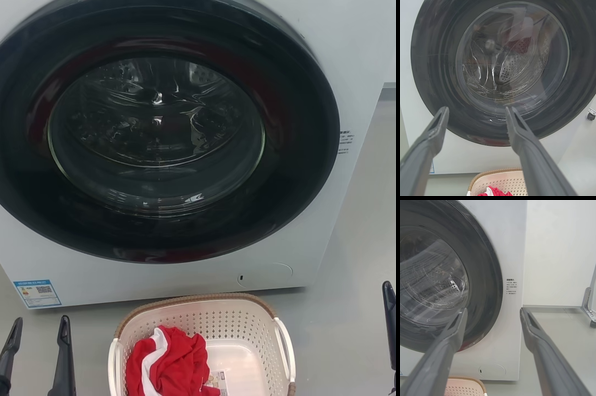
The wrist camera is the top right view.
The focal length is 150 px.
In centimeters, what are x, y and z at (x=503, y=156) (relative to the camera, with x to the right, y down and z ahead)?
(2.2, 23.4, 57.8)

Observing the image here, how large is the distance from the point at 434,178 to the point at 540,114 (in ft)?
1.570

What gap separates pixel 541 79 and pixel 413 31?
374mm

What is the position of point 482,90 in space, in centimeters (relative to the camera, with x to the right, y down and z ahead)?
(-4.7, -2.4, 44.9)

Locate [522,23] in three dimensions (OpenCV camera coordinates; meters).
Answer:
(0.059, -0.181, 0.370)

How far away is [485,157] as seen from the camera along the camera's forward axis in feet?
1.844

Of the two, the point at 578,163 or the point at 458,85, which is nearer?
the point at 458,85

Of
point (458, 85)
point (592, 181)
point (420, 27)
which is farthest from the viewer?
point (592, 181)

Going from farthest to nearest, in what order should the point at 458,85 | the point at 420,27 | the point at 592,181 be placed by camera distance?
the point at 592,181 → the point at 458,85 → the point at 420,27

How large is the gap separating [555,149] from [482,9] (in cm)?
57.7

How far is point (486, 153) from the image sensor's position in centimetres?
55.0

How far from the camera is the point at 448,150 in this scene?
0.496 metres

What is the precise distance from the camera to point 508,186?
0.540m

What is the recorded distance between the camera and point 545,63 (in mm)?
455

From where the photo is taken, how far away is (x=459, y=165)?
0.555 metres

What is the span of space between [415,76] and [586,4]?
0.406 m

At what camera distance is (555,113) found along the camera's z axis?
1.562 feet

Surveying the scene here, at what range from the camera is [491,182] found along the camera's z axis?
0.506m

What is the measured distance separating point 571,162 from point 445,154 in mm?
655

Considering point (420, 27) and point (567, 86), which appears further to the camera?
point (567, 86)

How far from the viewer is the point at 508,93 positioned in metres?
0.482

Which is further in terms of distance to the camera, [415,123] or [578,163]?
[578,163]

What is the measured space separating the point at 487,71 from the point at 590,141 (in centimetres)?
89.3
